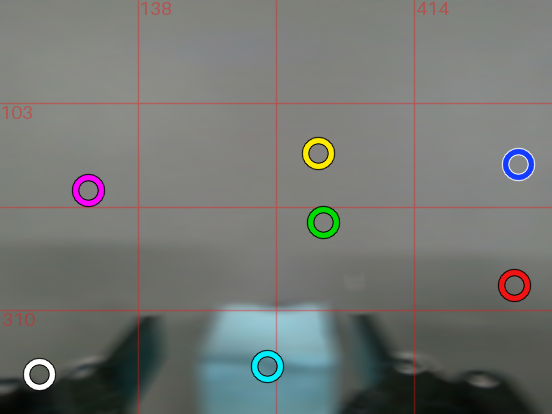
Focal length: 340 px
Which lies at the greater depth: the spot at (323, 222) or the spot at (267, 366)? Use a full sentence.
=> As for the spot at (323, 222) and the spot at (267, 366), the farther away is the spot at (323, 222).
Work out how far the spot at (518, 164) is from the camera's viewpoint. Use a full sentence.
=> The spot at (518, 164) is at a depth of 7.7 in.
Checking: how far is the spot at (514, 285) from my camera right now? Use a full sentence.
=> The range from the camera to the spot at (514, 285) is 7.9 in.
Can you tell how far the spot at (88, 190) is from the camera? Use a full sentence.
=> From where the picture was taken, the spot at (88, 190) is about 7.9 in away.
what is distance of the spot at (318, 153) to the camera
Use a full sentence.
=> In camera coordinates, the spot at (318, 153) has a depth of 7.8 in.
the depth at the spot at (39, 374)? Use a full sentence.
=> From the viewpoint of this photo, the spot at (39, 374) is 8.3 in away.
